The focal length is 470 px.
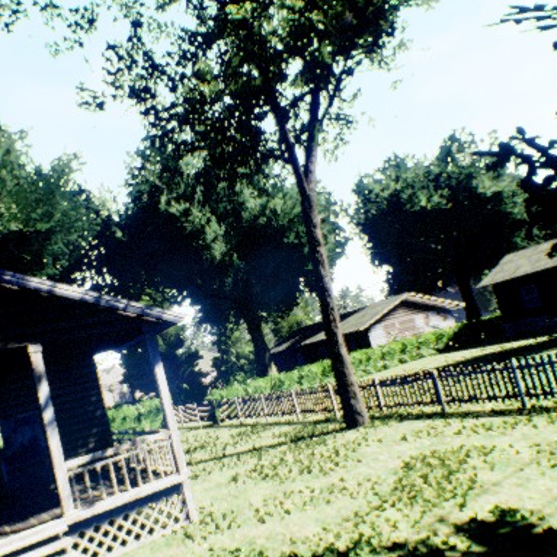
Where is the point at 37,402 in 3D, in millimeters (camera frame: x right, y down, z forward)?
(-7098, 3624, 12686)

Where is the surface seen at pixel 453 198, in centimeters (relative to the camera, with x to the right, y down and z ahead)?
(1875, -843, 5469)

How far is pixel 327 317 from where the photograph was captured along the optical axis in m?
16.7

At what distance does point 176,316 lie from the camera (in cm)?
1014

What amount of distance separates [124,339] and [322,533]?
692cm

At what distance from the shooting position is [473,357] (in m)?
30.8

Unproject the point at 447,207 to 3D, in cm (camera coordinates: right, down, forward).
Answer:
(1713, -708, 5153)

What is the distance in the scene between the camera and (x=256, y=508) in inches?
372

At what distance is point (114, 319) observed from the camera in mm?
9829

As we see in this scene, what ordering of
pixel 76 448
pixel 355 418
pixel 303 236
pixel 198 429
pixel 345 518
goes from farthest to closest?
pixel 303 236 → pixel 198 429 → pixel 355 418 → pixel 76 448 → pixel 345 518

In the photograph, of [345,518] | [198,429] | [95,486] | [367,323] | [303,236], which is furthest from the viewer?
[367,323]

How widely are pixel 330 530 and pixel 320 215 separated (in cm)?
3429

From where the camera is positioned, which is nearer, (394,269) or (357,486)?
(357,486)

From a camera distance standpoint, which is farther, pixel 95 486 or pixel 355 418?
pixel 355 418

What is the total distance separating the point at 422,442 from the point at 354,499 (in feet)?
12.9

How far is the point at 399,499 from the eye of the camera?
8298mm

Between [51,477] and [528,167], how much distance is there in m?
13.4

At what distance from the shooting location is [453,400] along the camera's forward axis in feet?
50.4

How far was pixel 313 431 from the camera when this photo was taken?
56.5 feet

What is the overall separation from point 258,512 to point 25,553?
178 inches

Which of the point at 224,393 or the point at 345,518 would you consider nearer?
the point at 345,518

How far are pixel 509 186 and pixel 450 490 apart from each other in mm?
51667

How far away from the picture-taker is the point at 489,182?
5300 cm
